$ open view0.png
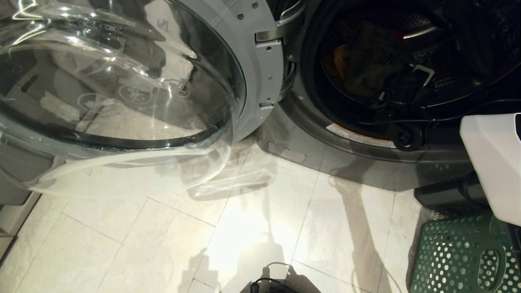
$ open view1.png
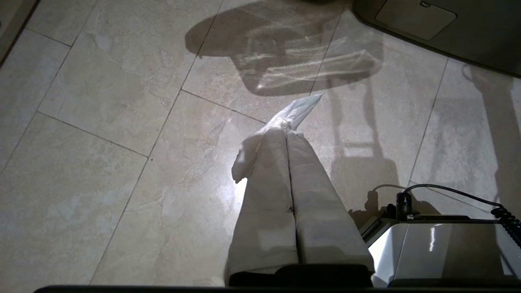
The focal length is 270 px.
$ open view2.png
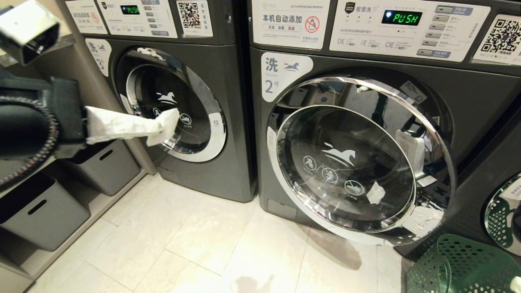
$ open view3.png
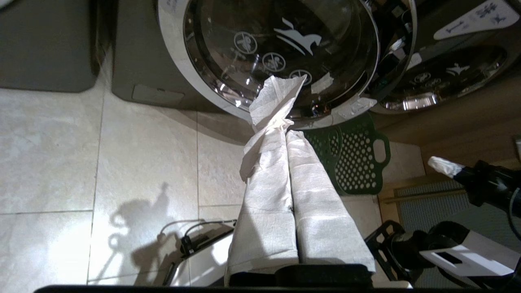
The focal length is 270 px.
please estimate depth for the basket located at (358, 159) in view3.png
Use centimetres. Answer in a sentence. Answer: The camera sees the basket located at (358, 159) in view3.png at a depth of 123.1 centimeters.
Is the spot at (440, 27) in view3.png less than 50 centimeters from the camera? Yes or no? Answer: No.
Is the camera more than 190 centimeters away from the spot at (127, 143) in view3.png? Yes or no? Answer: No.
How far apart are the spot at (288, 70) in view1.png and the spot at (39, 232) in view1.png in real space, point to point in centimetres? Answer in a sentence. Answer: Measured point to point, the spot at (288, 70) in view1.png and the spot at (39, 232) in view1.png are 83.1 centimeters apart.
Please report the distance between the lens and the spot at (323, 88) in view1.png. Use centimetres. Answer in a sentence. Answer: The camera is separated from the spot at (323, 88) in view1.png by 78.0 centimeters.
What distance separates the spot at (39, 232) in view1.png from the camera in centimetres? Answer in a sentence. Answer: The distance between the camera and the spot at (39, 232) in view1.png comes out to 72.5 centimeters.
